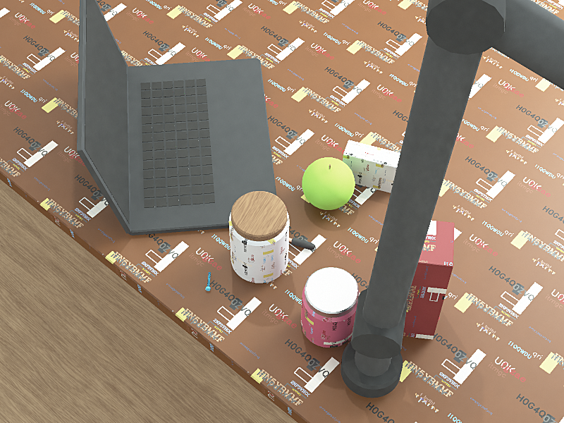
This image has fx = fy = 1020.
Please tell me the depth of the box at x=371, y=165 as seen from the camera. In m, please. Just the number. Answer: 1.60
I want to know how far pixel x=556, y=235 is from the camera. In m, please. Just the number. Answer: 1.60
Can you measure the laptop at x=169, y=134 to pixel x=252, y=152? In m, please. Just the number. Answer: 0.14
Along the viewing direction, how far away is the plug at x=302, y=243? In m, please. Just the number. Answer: 1.57
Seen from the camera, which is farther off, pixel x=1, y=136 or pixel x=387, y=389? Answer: pixel x=1, y=136
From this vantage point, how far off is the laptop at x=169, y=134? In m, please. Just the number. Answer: 1.69
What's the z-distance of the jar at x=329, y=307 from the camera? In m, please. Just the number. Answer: 1.40
